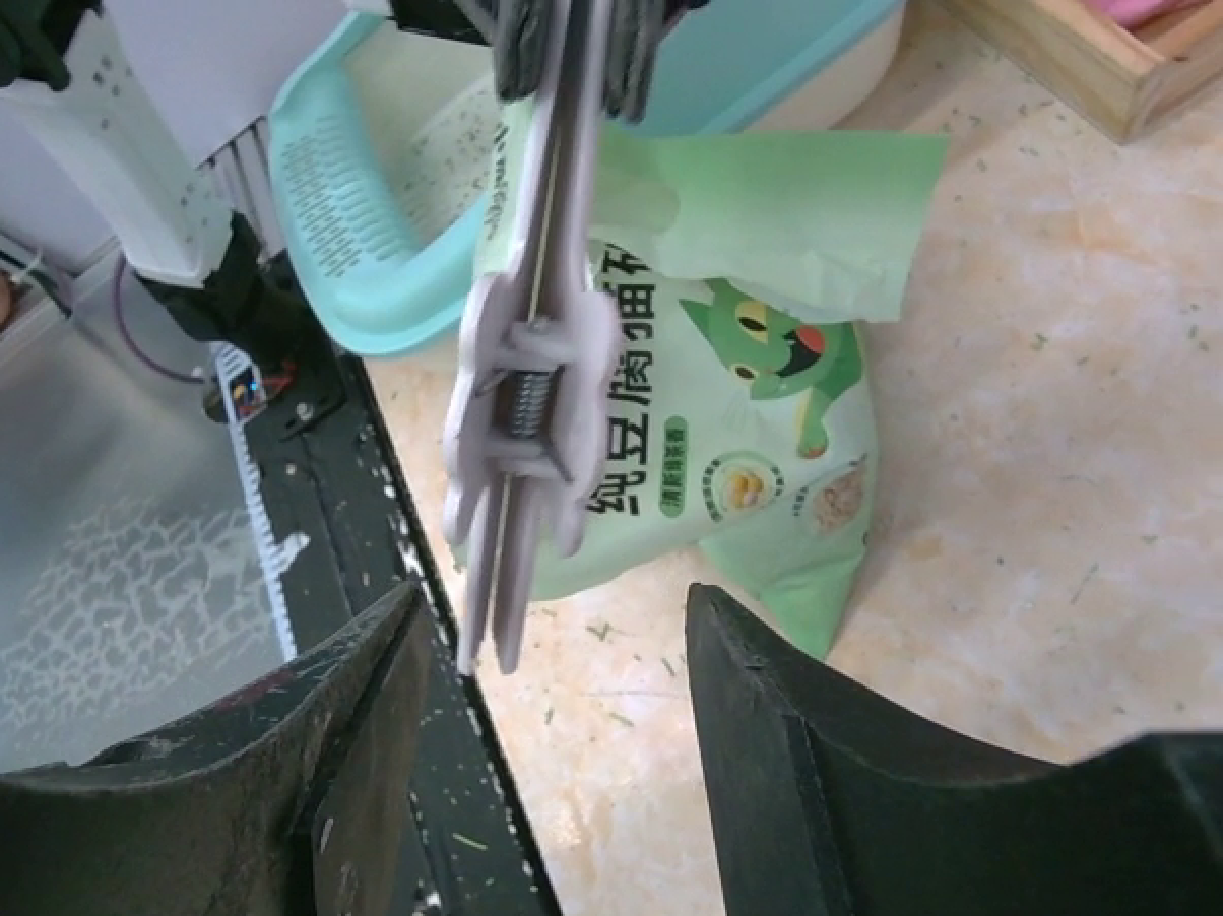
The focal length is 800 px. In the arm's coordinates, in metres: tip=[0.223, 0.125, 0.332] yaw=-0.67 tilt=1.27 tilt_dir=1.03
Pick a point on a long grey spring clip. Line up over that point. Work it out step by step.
Long grey spring clip: pixel (525, 445)
Where the gripper would land: (796, 733)
Error right in the picture ≈ 0.006 m, after correcting for the viewing angle (in raw pixels, the point is left of the landing spot)
Error up in the picture ≈ 0.019 m
Picture right, in the arm's axes = (cos(yaw), sin(yaw)) = (cos(-0.67), sin(-0.67)) = (0.784, -0.621)
Picture up, in the arm's axes = (-sin(yaw), cos(yaw)) = (0.621, 0.784)
Move = error right × picture right + error up × picture up = 0.006 × (0.784, -0.621) + 0.019 × (0.621, 0.784) = (0.017, 0.011) m
New position = tip + move = (0.223, 0.125) + (0.017, 0.011) = (0.240, 0.136) m
Distance to move = √(0.017² + 0.011²) = 0.02025 m
Already lined up (within 0.02 m)? 0.02025 ≥ 0.02, so no
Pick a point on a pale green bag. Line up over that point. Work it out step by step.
Pale green bag: pixel (740, 252)
Where the gripper would land: (796, 733)
Error right in the picture ≈ 0.015 m, after correcting for the viewing angle (in raw pixels, the point is left of the landing spot)
Error up in the picture ≈ 0.192 m
Picture right, in the arm's axes = (cos(yaw), sin(yaw)) = (cos(-0.67), sin(-0.67)) = (0.784, -0.621)
Picture up, in the arm's axes = (-sin(yaw), cos(yaw)) = (0.621, 0.784)
Move = error right × picture right + error up × picture up = 0.015 × (0.784, -0.621) + 0.192 × (0.621, 0.784) = (0.131, 0.141) m
New position = tip + move = (0.223, 0.125) + (0.131, 0.141) = (0.354, 0.266) m
Distance to move = √(0.131² + 0.141²) = 0.192 m
Already lined up (within 0.02 m)? 0.192 ≥ 0.02, so no
